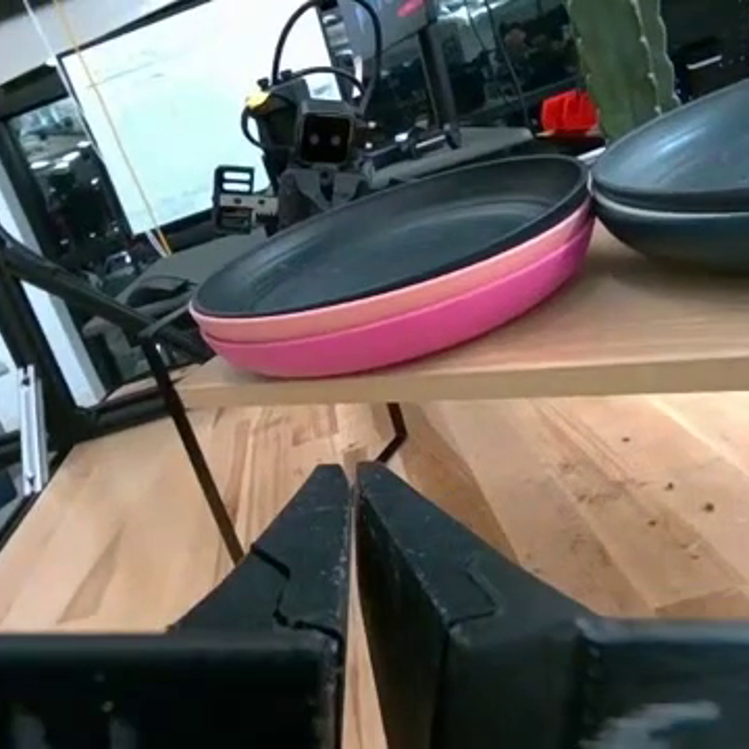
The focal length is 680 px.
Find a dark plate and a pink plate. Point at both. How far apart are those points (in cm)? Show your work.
Dark plate: pixel (400, 238), depth ≈ 39.3 cm
Pink plate: pixel (390, 342), depth ≈ 27.0 cm
Difference in the image plane ≈ 7.1 cm
Depth difference = 39.3 − 27.0 = 12.3 cm
Total distance = √(difference in the image plane² + depth difference²) = √(7.1² + 12.3²) = 14.2 cm
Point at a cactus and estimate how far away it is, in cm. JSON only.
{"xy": [621, 40], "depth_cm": 55.7}
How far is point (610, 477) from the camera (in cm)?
41.2
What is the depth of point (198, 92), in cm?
341.8
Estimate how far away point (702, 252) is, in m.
0.227
